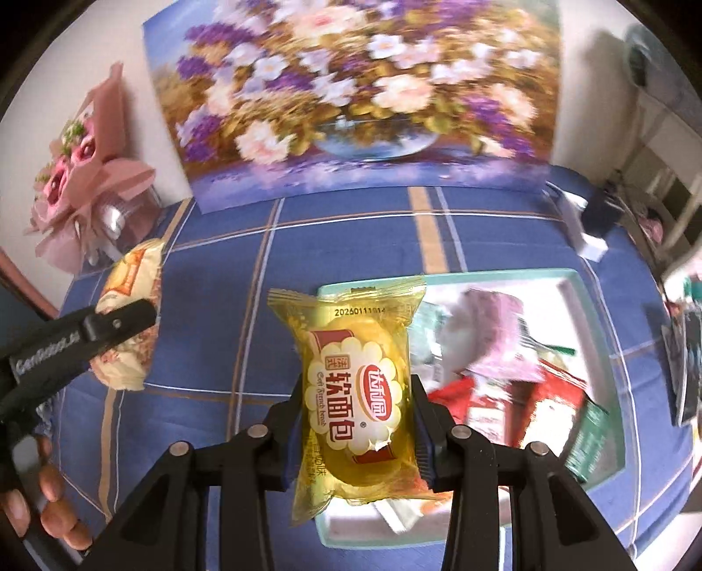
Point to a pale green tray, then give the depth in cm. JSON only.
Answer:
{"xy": [579, 288], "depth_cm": 22.6}

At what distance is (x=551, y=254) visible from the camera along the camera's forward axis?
0.28 meters

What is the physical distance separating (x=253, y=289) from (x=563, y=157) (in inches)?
24.69

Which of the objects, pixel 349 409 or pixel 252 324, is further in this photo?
pixel 252 324

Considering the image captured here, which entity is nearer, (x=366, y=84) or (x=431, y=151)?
(x=366, y=84)

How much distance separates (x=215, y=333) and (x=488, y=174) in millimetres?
433

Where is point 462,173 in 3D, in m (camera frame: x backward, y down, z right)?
(-0.341, -0.201, 0.158)

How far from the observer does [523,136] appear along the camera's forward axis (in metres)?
0.28

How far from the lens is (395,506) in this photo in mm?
177

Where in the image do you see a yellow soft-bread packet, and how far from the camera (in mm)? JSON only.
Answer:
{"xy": [355, 387], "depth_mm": 91}

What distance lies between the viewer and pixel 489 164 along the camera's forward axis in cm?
32.3

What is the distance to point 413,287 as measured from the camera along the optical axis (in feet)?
0.39

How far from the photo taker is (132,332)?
0.11m

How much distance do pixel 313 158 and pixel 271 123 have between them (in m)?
0.08

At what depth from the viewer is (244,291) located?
11.99 inches

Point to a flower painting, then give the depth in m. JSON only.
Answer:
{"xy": [360, 96], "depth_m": 0.266}

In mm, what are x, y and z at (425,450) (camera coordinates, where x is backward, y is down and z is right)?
(-73, 44, 22)

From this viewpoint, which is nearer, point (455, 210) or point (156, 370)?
point (156, 370)

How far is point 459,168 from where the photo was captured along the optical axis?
33.5 centimetres

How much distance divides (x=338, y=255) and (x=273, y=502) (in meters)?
0.27
